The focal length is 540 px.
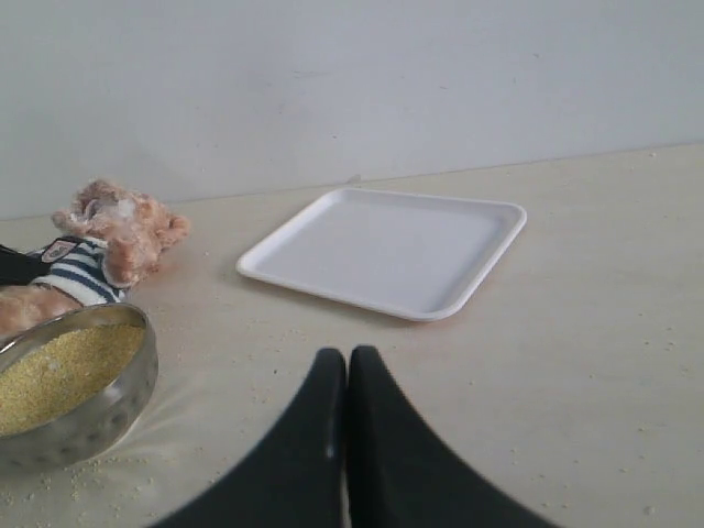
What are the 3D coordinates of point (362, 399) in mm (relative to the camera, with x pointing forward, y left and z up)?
(92, -2, -27)

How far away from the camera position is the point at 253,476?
0.069 metres

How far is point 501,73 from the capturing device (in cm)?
59.7

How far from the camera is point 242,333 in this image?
0.483 meters

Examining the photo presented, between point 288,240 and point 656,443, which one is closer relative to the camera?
point 656,443

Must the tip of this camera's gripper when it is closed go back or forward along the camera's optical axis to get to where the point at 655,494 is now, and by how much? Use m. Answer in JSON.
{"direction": "forward", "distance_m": 0.161}

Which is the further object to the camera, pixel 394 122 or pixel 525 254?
pixel 394 122

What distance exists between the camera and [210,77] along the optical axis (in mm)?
670

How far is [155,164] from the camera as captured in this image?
2.502 feet

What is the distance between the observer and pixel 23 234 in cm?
81.7

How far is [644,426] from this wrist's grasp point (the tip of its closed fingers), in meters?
0.272

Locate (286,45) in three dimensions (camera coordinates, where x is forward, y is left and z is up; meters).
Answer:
(0.628, 0.072, 0.224)

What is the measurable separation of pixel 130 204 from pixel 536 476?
17.51 inches

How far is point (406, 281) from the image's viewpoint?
492 mm

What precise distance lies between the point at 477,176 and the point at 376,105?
0.148 meters

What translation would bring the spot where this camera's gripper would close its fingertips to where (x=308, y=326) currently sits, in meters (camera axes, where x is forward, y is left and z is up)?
(0.352, 0.035, -0.043)

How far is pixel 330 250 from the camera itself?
22.47 inches

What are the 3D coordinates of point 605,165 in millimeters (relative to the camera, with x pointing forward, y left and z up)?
(602, -282, 82)

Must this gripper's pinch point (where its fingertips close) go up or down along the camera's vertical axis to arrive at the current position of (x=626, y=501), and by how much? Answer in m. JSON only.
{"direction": "down", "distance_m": 0.103}

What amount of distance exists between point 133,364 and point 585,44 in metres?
0.521

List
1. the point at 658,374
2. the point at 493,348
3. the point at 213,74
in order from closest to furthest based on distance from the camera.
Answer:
1. the point at 658,374
2. the point at 493,348
3. the point at 213,74

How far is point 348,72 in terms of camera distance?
63.1 cm

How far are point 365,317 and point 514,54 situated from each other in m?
0.333

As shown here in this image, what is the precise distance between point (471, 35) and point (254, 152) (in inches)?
12.10

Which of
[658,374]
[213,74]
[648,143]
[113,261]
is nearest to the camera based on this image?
[658,374]

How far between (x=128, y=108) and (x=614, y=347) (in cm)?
63.4

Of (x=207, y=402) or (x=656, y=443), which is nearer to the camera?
(x=656, y=443)
